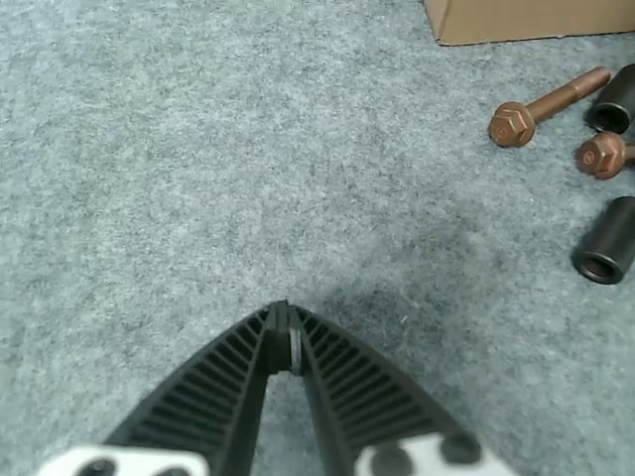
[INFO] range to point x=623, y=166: 19.5 centimetres
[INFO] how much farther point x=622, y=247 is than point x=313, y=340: 5.3 centimetres
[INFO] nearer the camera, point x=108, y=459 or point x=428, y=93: Point x=108, y=459
